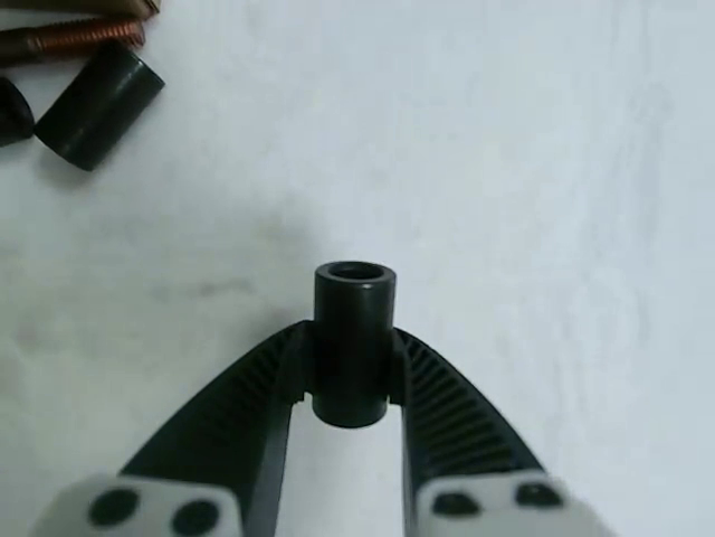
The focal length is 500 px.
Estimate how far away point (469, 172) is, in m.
0.157
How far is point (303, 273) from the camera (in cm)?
15.5
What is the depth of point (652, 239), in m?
0.158
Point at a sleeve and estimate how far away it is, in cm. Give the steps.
Location: (354, 297)
Endpoints: (349, 428), (356, 262)
Size in pixels = sqrt((356 - 349)^2 + (428 - 262)^2) = 166 px
Real size ≈ 4.3 cm
Distance = focal length * real size / size in pixels = 500 * 4.3 / 166 = 13.0 cm
